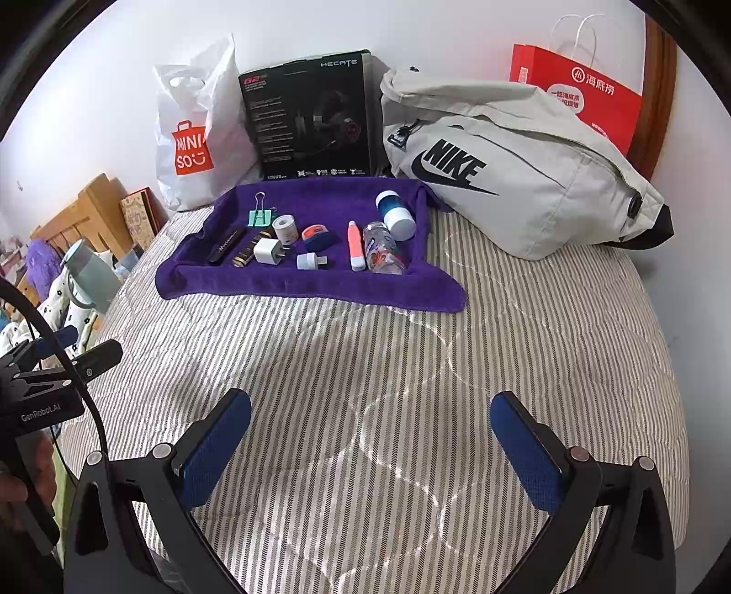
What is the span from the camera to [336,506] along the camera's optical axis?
0.598 ft

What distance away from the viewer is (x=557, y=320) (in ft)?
0.88

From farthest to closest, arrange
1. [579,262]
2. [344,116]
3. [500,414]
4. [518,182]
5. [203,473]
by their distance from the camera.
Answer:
[344,116] > [579,262] > [518,182] > [500,414] > [203,473]

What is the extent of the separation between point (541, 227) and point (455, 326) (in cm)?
15.8

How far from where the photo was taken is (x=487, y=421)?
0.22 meters

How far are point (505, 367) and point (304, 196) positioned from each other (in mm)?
377

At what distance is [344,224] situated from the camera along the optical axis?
377mm

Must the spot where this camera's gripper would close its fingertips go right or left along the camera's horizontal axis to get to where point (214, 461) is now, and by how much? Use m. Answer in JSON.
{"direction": "left", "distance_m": 0.053}

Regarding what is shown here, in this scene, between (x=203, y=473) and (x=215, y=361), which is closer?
(x=203, y=473)

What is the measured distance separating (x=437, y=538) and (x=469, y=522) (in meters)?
0.03

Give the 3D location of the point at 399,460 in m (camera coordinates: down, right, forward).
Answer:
(0.120, 0.023, 0.203)

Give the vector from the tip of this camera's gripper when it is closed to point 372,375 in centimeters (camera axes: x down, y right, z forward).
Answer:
(2.2, 0.0, 12.3)

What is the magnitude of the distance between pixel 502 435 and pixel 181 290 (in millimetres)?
402

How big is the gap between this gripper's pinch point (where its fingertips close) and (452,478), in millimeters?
131

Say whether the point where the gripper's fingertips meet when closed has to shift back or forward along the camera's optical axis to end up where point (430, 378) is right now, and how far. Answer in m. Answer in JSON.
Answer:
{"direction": "forward", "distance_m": 0.117}

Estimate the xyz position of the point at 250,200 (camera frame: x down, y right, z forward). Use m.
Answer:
(-0.188, -0.206, 0.423)

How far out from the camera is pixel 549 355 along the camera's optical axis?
0.807ft

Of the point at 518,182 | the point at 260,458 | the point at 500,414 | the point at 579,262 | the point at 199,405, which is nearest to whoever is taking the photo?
the point at 500,414

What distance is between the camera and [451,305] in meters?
0.28

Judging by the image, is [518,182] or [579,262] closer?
[518,182]

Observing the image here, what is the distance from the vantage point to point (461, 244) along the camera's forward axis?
34.7 cm

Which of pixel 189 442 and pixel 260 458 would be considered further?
pixel 260 458

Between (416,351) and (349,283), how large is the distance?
0.09 m

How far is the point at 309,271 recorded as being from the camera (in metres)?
0.28

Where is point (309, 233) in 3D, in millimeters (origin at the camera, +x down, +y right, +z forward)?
(-98, -79, 342)

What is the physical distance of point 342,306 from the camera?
30.0 centimetres
